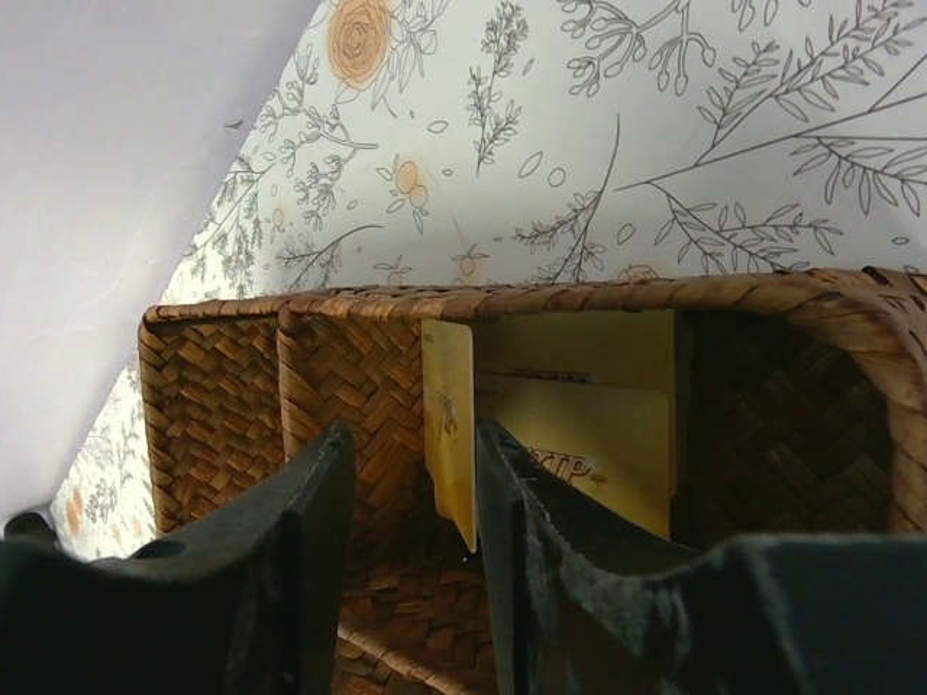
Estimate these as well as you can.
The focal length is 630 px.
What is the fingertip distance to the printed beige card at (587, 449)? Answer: 5.1 cm
